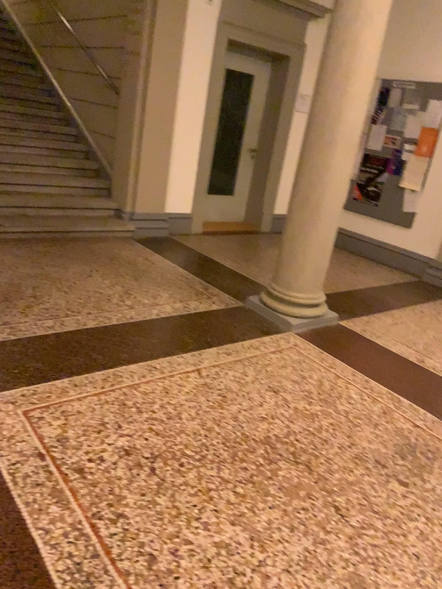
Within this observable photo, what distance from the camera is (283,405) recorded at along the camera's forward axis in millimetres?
2611

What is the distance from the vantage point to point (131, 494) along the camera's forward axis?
1.84 meters

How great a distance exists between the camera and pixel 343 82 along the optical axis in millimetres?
3199

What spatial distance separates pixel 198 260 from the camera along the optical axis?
15.9ft

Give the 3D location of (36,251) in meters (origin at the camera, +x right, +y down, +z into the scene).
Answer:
(-1.63, -0.33, 4.38)

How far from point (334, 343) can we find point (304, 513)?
1760 millimetres

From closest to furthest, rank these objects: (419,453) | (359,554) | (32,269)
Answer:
1. (359,554)
2. (419,453)
3. (32,269)

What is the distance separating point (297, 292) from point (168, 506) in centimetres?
217

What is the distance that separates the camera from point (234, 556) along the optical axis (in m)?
1.65

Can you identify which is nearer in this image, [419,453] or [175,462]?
[175,462]

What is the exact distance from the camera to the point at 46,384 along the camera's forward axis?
241 cm

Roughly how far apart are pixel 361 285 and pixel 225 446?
3171 mm

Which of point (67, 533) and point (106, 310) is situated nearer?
point (67, 533)

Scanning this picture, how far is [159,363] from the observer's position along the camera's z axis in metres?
2.81

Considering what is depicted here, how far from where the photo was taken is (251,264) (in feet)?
16.3

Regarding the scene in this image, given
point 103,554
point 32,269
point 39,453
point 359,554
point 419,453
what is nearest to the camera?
point 103,554

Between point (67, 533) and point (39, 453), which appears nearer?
point (67, 533)

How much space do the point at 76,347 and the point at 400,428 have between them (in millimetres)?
1839

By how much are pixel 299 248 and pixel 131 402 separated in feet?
5.80

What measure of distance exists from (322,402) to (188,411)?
78 cm

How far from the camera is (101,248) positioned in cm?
472

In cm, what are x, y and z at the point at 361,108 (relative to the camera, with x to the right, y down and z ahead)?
(94, -120, 327)

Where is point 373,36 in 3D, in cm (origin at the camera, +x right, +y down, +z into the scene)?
(97, -159, 311)
